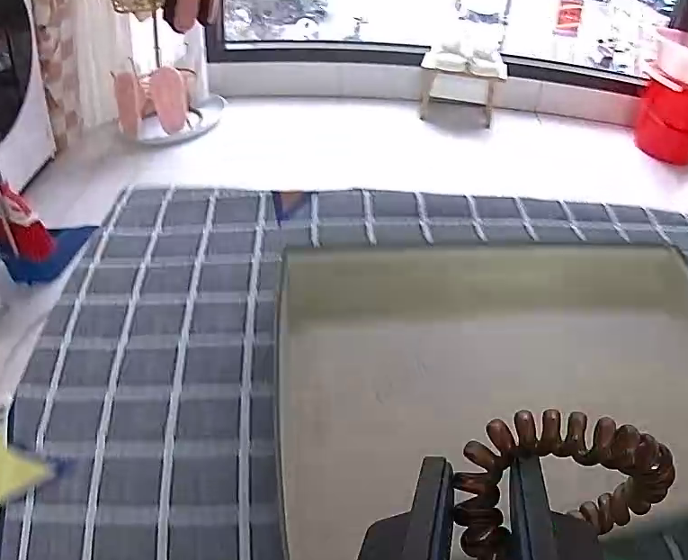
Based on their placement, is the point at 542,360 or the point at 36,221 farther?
the point at 36,221

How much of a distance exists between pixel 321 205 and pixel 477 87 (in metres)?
1.537

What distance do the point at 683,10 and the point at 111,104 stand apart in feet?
6.820

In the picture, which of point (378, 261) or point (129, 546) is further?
point (378, 261)

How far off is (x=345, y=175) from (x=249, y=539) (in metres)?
1.367

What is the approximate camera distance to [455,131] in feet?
5.811

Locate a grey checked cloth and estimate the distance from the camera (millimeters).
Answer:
(163,344), 341 millimeters

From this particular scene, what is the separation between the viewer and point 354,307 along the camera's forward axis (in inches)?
14.12

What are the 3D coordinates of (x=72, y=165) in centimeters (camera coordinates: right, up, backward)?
(-90.8, 38.0, -164.4)

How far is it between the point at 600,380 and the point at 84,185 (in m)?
1.597

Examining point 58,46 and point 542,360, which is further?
point 58,46

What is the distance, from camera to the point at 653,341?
1.099ft

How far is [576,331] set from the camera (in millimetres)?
341

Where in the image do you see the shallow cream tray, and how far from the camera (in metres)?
(388, 362), 0.324 metres

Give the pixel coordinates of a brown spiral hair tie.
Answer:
(567, 467)

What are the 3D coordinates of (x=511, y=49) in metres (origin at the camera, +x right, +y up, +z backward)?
(0.579, 0.876, -1.885)

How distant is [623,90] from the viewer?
1.819m

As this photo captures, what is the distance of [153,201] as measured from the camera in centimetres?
45.9

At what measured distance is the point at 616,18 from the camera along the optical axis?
173.3 centimetres

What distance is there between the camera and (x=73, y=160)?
5.450ft
